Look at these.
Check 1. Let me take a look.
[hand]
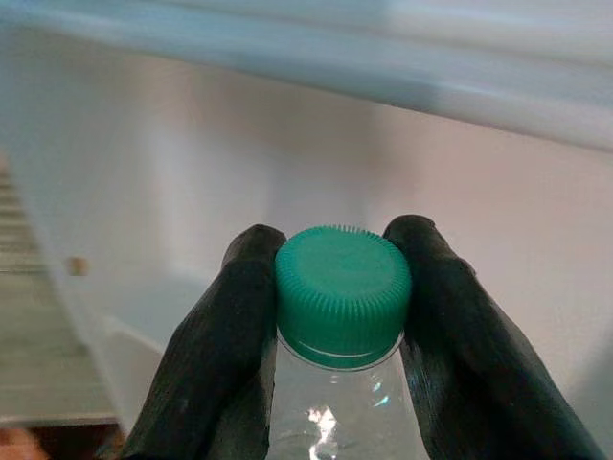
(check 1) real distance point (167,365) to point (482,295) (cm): 5
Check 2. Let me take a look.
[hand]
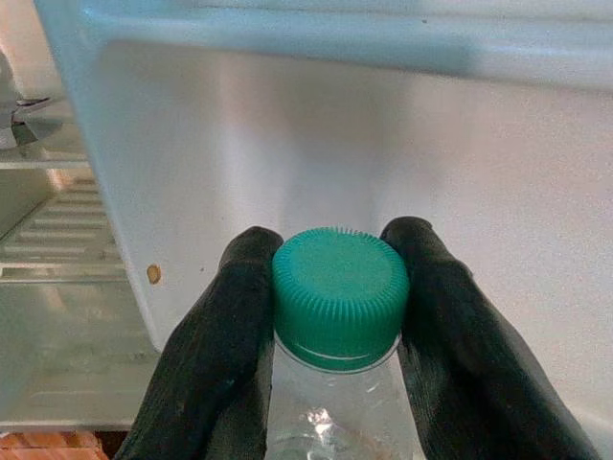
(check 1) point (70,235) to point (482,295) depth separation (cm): 16
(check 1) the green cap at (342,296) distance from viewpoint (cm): 7
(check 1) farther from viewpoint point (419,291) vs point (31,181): point (31,181)
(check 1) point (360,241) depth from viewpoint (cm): 9
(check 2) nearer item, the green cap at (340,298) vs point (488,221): green cap at (340,298)
